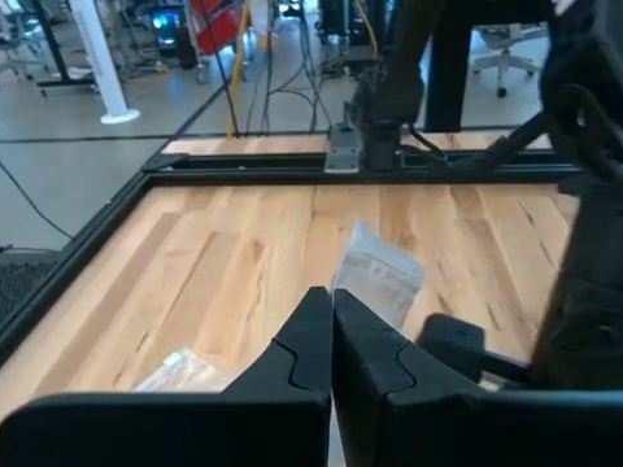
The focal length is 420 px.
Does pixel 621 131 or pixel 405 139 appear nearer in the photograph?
pixel 621 131

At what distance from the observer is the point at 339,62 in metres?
3.393

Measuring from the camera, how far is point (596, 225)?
0.233 meters

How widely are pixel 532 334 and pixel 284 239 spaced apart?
285mm

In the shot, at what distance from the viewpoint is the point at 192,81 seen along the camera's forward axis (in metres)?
3.905

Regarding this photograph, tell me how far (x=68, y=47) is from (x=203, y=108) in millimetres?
1748

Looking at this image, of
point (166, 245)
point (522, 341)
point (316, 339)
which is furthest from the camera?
point (166, 245)

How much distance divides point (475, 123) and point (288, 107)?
126.1 cm

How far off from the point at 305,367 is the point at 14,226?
7.885ft

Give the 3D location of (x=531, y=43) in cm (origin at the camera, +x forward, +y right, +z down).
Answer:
(345.3, 176.3, -152.8)

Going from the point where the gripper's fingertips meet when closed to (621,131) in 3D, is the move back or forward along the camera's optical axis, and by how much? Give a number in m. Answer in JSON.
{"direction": "forward", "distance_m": 0.105}

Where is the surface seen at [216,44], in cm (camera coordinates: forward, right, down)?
(341.5, -78.6, -154.8)

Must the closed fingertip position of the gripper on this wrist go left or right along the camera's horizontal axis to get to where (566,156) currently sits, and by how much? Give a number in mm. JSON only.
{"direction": "right", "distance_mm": 139}

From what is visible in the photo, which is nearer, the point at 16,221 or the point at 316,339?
the point at 316,339

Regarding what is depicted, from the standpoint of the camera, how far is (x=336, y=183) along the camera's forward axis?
0.630m

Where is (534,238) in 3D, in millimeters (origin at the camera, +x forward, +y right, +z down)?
(497, 257, 5)

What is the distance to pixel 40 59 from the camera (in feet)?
12.949

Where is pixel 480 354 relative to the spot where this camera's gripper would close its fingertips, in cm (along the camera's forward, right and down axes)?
(16.7, 10.5, 5.9)

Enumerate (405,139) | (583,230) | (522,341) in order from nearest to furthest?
(583,230), (522,341), (405,139)

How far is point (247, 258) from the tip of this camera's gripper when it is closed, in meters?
0.399

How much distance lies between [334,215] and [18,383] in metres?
0.392

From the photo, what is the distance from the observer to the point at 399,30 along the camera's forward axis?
0.467m

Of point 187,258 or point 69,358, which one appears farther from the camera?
point 187,258

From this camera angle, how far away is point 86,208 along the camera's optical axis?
6.772 ft

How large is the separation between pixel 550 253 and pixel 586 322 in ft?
0.875

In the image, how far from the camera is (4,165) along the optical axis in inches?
102.46

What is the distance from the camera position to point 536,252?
477mm
